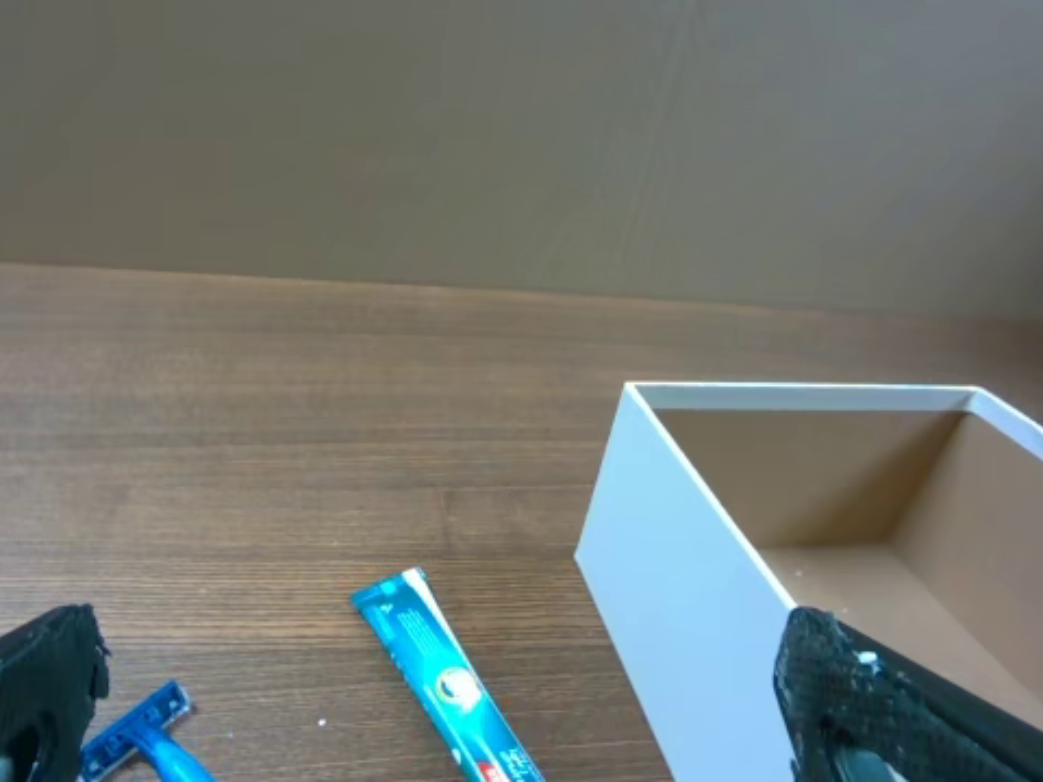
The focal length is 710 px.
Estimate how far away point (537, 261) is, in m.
0.623
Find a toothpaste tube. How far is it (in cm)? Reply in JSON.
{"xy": [400, 609], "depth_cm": 29.9}
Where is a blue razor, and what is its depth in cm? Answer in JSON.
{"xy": [133, 735], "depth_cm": 23.7}
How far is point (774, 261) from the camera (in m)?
0.650
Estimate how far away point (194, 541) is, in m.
0.332
